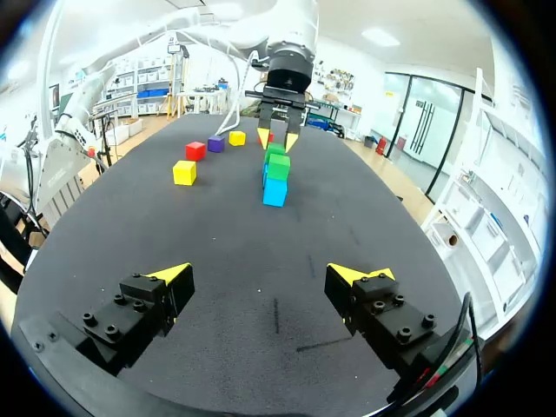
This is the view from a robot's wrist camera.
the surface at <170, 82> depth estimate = 3.18 m
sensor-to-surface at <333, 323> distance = 0.14 m
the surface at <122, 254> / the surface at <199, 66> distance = 4.67 m
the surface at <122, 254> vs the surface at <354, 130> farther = the surface at <354, 130>
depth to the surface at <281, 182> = 0.26 m
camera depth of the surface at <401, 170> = 3.37 m
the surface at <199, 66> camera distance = 3.22 m
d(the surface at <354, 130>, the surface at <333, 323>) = 5.24 m
